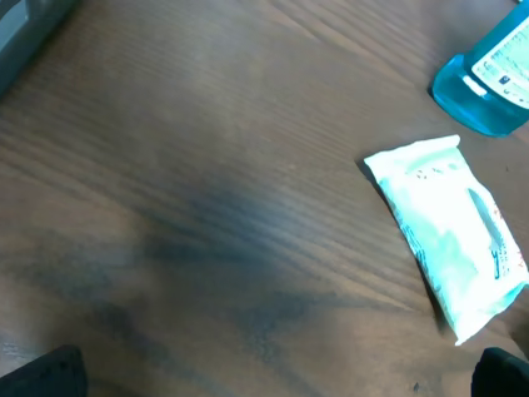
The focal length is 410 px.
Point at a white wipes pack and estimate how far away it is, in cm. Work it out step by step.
Position in the image: (444, 208)
Endpoints: (411, 144), (496, 314)
Size in the image = √((496 − 411)² + (314 − 144)²) = 190 px
True size ≈ 11.6 cm
Distance = focal length × true size / size in the image = 410 × 11.6 / 190 = 25.0 cm
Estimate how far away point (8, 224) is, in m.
0.176
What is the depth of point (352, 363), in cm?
21.9
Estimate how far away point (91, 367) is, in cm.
17.2
